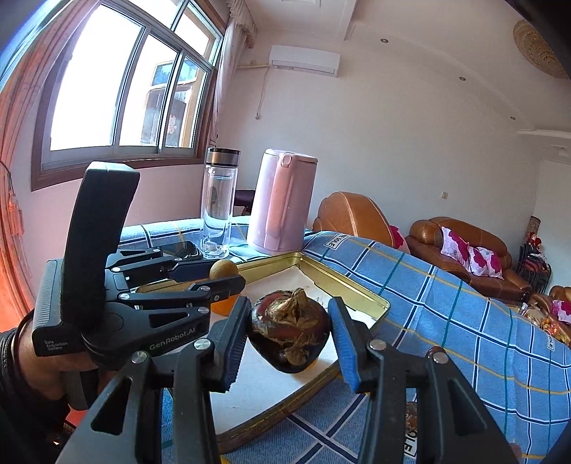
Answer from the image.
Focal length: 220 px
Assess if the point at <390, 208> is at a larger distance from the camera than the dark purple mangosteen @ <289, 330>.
Yes
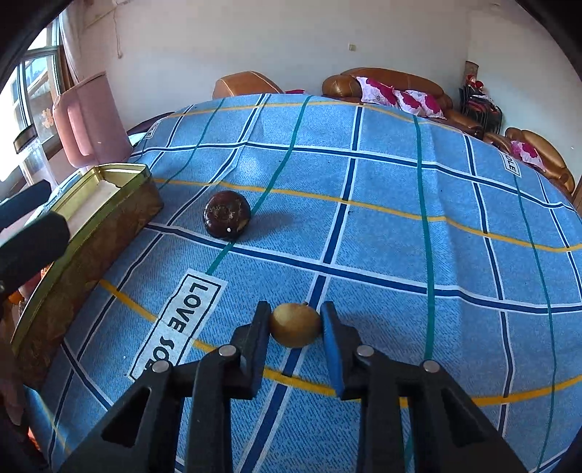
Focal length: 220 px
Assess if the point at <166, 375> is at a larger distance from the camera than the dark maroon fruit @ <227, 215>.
No
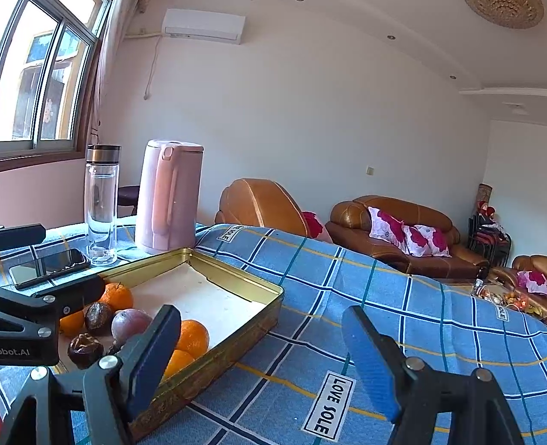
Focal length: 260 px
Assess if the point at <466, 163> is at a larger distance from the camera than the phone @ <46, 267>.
Yes
